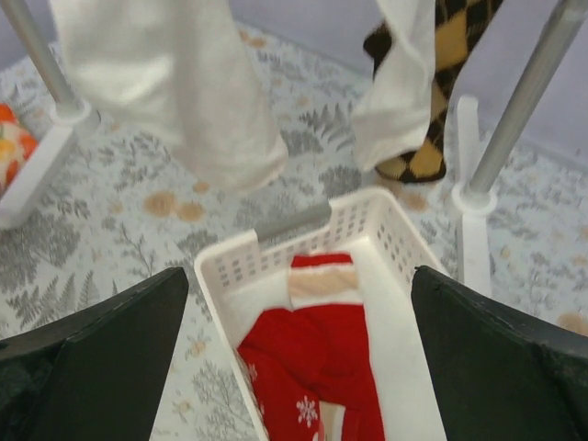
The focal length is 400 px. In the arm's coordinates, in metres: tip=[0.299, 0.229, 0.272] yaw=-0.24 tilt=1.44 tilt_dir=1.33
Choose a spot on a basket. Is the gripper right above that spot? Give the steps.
Basket: pixel (369, 230)
Spot straight below the gripper: (295, 391)
Gap right in the image ≈ 0.085 m
Gap up in the image ≈ 0.178 m
Image right, in the arm's axes = (cos(yaw), sin(yaw)) = (cos(-0.24), sin(-0.24)) = (0.971, -0.238)
Image up, in the arm's axes = (-sin(yaw), cos(yaw)) = (0.238, 0.971)
Move = gap right · image right + gap up · image up = 0.085 · (0.971, -0.238) + 0.178 · (0.238, 0.971) = (0.125, 0.153) m
Goal = tip + move = (0.299, 0.229) + (0.125, 0.153) = (0.424, 0.382) m
Distance to move = √(0.125² + 0.153²) = 0.198 m
Lined up (within 0.02 m)? 0.198 ≥ 0.02, so no
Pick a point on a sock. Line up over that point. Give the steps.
Sock: pixel (394, 169)
Spot straight below the gripper: (295, 391)
Gap right in the image ≈ 0.098 m
Gap up in the image ≈ 0.198 m
Image right, in the arm's axes = (cos(yaw), sin(yaw)) = (cos(-0.24), sin(-0.24)) = (0.971, -0.238)
Image up, in the arm's axes = (-sin(yaw), cos(yaw)) = (0.238, 0.971)
Move = gap right · image right + gap up · image up = 0.098 · (0.971, -0.238) + 0.198 · (0.238, 0.971) = (0.142, 0.169) m
Goal = tip + move = (0.299, 0.229) + (0.142, 0.169) = (0.441, 0.398) m
Distance to move = √(0.142² + 0.169²) = 0.221 m
Lined up to begin with (within 0.02 m)? 0.221 ≥ 0.02, so no
